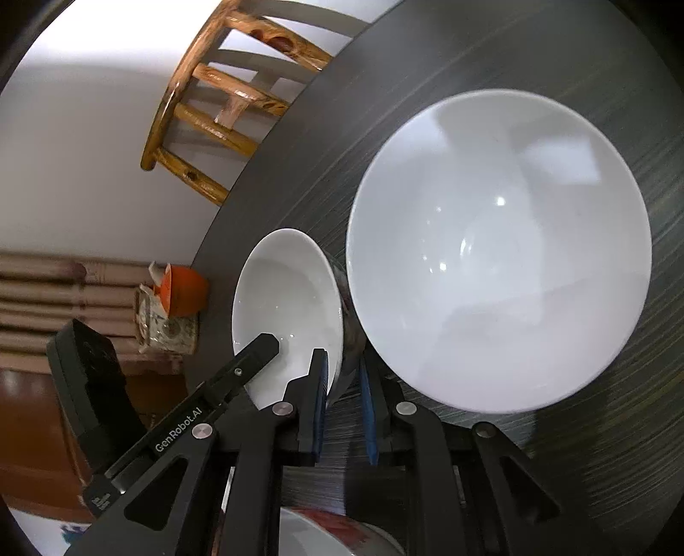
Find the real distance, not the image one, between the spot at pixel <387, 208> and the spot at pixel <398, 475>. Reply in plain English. From the spot at pixel <387, 208> to the spot at pixel <398, 475> it is 15.6 cm.
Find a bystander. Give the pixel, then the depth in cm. No bystander in view, so I can't say.
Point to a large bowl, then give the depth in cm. <499, 248>, 9.8 cm
